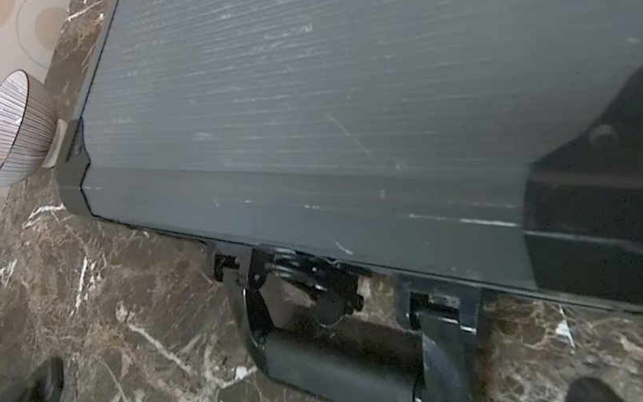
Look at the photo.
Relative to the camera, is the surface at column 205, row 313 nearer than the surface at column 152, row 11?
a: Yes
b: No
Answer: b
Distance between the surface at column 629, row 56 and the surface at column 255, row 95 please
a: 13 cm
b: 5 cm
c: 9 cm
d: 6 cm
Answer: a
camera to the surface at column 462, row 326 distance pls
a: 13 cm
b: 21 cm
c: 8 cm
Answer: b
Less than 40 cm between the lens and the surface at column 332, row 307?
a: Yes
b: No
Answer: a
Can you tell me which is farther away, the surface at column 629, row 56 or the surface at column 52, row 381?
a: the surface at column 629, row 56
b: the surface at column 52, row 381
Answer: b
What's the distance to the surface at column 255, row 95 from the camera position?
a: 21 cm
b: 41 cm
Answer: a
